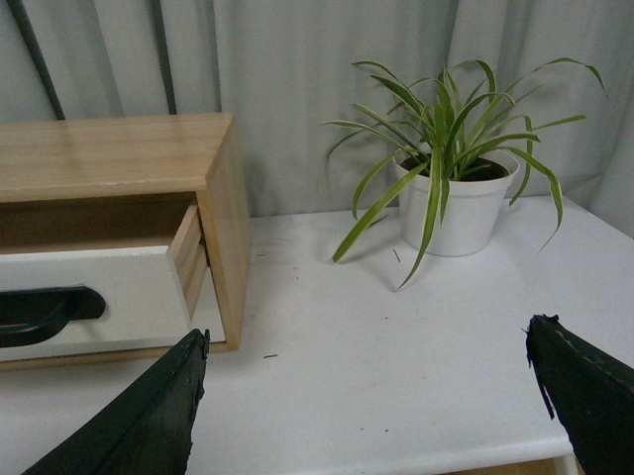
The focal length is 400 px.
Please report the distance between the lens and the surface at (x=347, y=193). Around 71.5 cm.
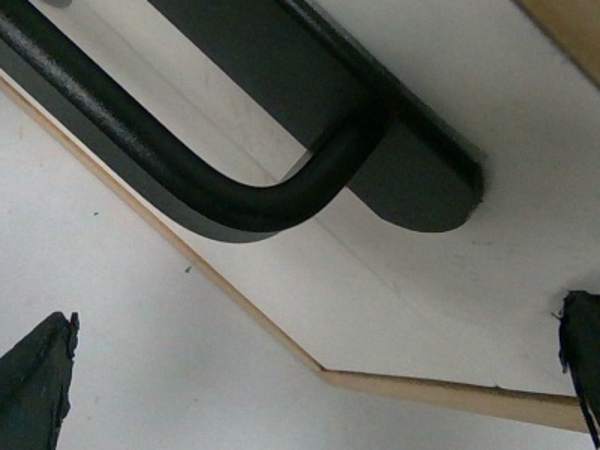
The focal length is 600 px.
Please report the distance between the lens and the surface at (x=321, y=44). Around 8.1 cm.
